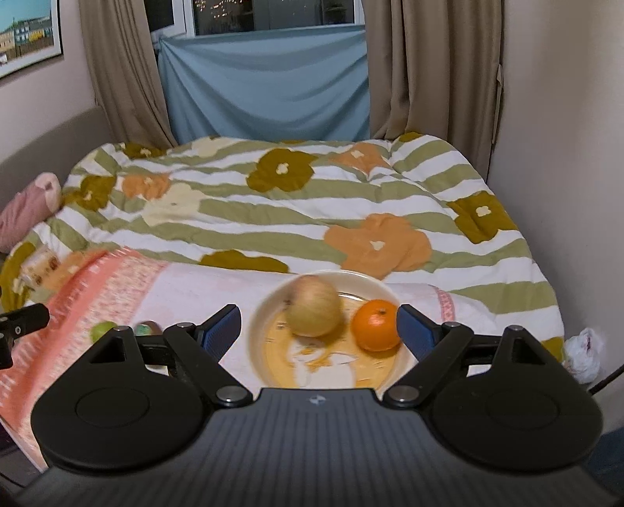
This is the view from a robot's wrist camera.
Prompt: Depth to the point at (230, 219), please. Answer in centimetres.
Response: 87.3 centimetres

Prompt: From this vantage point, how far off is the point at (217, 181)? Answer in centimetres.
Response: 103.2 centimetres

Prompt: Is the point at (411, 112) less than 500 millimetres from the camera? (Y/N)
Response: N

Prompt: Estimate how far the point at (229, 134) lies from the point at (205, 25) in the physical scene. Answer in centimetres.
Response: 67.4 centimetres

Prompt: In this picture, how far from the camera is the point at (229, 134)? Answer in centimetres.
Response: 152.1 centimetres

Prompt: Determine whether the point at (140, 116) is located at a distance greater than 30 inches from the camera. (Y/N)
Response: Y

